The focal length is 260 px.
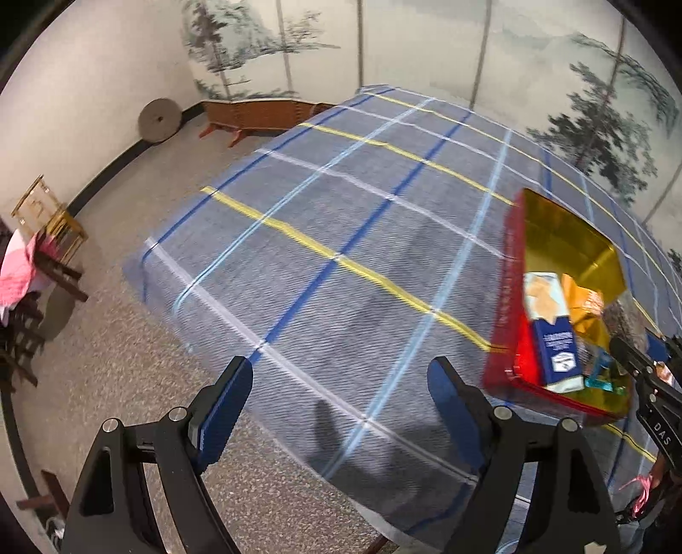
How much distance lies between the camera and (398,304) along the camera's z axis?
0.23 metres

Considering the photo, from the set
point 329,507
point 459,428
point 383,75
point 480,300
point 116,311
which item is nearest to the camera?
point 459,428

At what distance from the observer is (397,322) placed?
0.22 meters

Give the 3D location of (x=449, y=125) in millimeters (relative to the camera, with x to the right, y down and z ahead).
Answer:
(219, -326, 414)

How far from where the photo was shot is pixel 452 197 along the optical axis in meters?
0.30

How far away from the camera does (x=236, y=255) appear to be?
0.855ft

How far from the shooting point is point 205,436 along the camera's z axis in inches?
2.49

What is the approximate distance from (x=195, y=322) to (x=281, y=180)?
8.36 inches

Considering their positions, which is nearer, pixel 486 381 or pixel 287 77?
pixel 486 381

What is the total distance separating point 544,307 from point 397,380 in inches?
6.02

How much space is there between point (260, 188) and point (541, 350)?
0.36 metres

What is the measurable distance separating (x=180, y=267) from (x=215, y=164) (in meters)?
1.65

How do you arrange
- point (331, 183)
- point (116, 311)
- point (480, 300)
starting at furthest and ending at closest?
point (116, 311) → point (331, 183) → point (480, 300)

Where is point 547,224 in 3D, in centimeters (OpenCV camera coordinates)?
(27.5, -8.6, 26.0)

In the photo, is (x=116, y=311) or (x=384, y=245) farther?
(x=116, y=311)

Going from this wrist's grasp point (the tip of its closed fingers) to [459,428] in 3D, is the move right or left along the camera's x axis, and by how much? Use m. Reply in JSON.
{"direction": "right", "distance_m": 0.041}

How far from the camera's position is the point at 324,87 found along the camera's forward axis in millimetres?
1058

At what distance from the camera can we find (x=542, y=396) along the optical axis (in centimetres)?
13.8

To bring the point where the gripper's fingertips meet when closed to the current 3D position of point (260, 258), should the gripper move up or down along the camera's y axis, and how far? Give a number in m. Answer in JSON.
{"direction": "up", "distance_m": 0.066}

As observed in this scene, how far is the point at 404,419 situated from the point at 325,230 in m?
0.20

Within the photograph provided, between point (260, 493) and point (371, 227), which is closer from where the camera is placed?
point (371, 227)

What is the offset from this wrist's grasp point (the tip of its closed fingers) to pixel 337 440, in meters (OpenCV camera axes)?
(-0.001, 0.078, 0.042)

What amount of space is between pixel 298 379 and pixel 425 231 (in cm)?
19.8

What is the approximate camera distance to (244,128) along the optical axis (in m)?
1.57

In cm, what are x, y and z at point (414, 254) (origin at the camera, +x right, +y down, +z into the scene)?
(7.5, -3.5, 25.5)

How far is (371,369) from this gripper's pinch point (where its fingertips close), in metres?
0.08

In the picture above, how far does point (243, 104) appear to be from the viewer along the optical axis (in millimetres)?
1366
